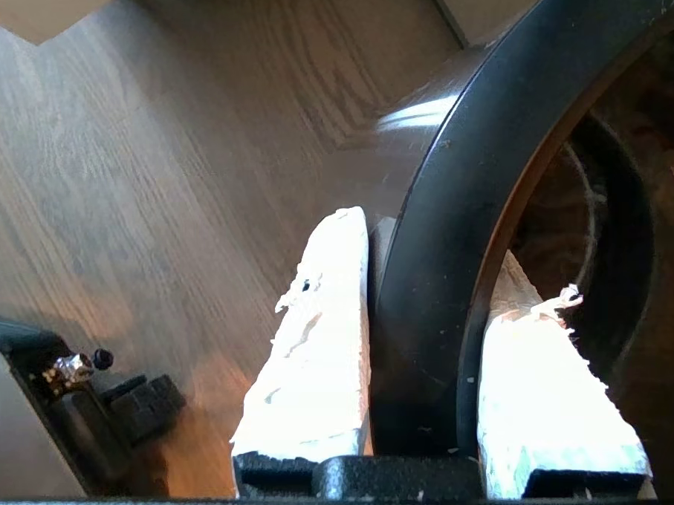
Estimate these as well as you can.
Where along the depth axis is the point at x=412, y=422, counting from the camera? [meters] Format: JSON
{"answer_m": 0.093}
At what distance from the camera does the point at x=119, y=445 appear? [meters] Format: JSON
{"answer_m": 0.502}
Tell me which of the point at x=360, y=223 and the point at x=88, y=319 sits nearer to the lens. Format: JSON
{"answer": "point at x=360, y=223"}
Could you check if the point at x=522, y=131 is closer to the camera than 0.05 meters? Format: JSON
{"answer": false}
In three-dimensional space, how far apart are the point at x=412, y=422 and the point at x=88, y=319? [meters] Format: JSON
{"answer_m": 0.737}
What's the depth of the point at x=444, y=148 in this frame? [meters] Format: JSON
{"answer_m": 0.093}
